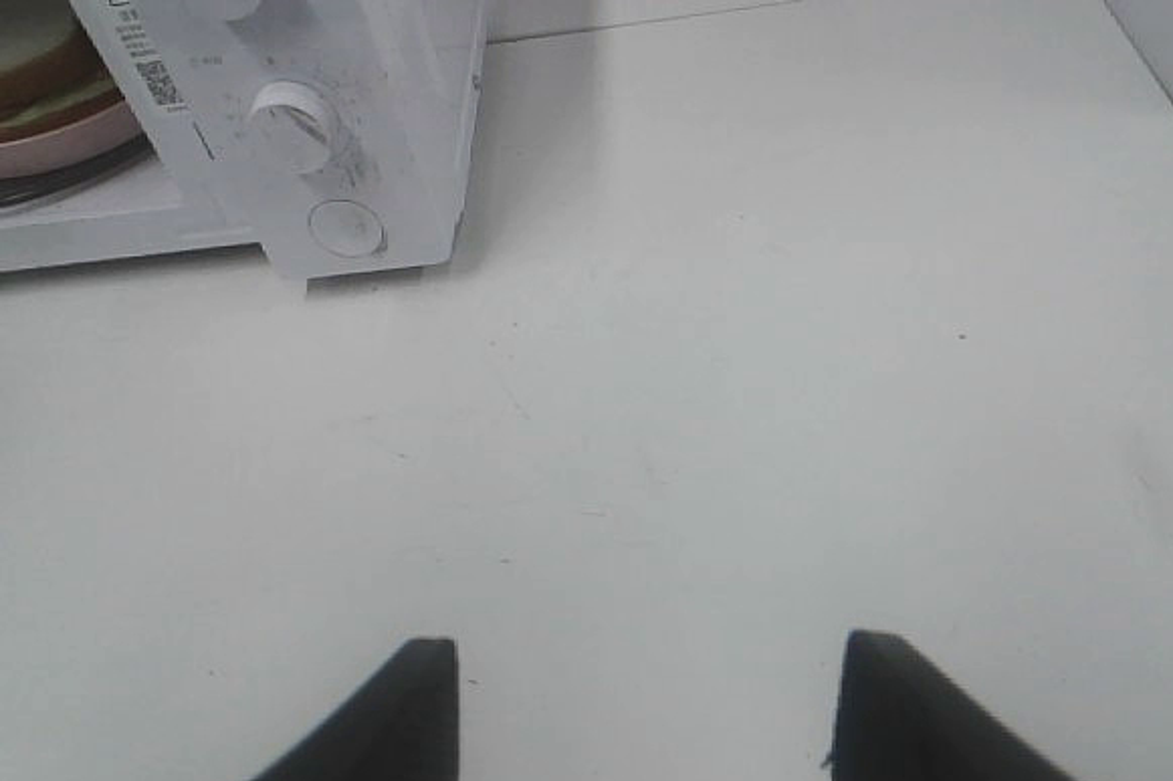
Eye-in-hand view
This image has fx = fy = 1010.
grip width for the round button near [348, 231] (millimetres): 36
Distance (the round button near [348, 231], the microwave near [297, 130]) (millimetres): 70
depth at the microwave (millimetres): 446
